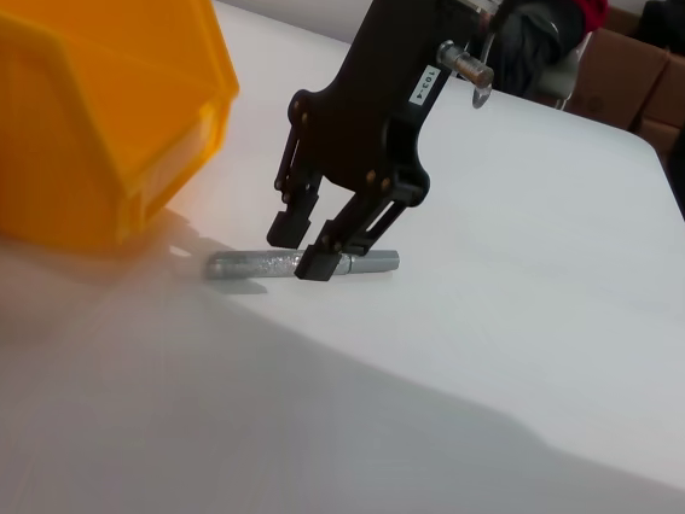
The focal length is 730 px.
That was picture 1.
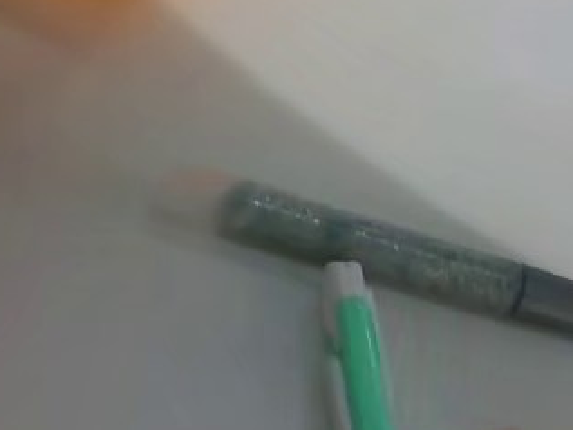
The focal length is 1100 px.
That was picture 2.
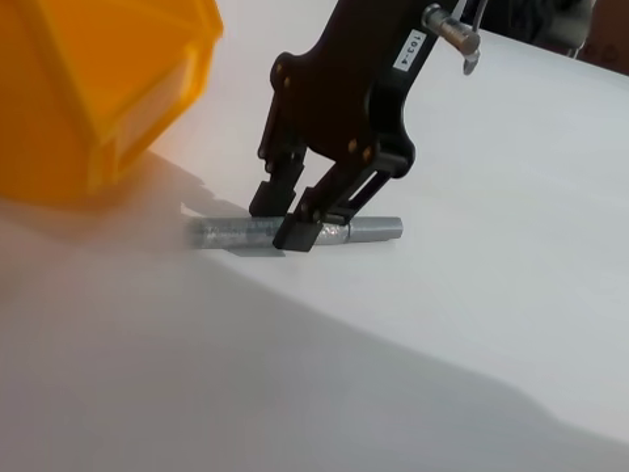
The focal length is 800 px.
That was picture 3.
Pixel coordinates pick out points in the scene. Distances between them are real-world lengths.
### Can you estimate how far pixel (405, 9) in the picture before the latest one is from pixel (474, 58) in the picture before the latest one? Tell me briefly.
It comes to 28mm.

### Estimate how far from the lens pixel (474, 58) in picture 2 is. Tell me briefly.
Approximately 354mm.

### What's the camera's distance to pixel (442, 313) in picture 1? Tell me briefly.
About 411mm.

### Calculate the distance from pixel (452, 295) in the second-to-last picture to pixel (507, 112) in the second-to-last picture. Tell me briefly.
77mm

